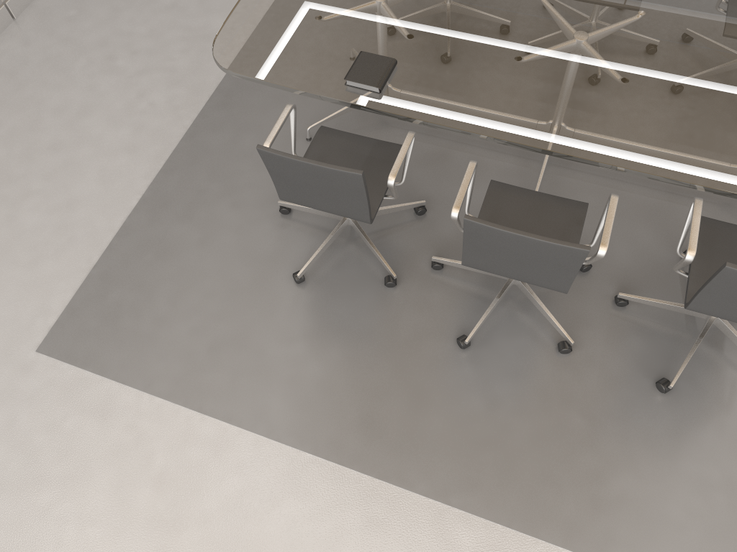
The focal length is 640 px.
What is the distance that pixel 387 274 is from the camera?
2.98m

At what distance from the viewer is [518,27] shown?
2.73m

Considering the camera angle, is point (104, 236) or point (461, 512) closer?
point (461, 512)

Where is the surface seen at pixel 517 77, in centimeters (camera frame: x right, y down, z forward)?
(60, -80, 258)

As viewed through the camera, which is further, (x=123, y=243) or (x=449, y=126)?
(x=123, y=243)

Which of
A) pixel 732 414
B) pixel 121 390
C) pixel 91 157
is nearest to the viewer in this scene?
pixel 732 414

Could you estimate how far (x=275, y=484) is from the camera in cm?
252

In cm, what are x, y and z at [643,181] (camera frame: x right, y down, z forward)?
(137, -47, 317)

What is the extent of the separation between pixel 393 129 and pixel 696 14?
58.7 inches

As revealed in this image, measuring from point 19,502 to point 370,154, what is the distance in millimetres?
2020

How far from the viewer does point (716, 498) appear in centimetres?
240

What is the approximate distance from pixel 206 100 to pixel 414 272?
5.42 feet

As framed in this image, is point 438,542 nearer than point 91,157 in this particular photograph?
Yes

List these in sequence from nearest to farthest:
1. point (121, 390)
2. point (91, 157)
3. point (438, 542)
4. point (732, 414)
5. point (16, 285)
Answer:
point (438, 542) → point (732, 414) → point (121, 390) → point (16, 285) → point (91, 157)

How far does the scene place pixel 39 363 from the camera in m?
2.84

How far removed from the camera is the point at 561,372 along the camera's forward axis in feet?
8.80

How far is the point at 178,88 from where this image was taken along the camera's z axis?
146 inches

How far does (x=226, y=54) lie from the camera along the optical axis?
2745 millimetres

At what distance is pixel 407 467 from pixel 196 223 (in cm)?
159

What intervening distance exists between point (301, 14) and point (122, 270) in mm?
1459

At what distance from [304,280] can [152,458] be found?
1.00 metres

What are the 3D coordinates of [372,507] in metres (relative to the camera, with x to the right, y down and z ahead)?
(0.02, 0.89, 2.45)

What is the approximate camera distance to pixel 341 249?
3061 mm
